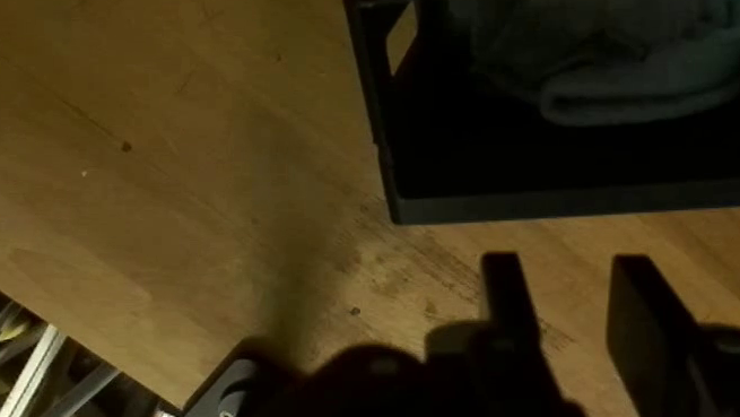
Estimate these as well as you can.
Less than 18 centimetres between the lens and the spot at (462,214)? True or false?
false

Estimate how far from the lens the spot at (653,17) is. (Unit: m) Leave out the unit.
0.276

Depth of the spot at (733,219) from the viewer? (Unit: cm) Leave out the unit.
38.7

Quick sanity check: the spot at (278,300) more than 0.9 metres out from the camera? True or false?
false

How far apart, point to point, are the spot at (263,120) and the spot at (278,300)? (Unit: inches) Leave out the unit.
4.5

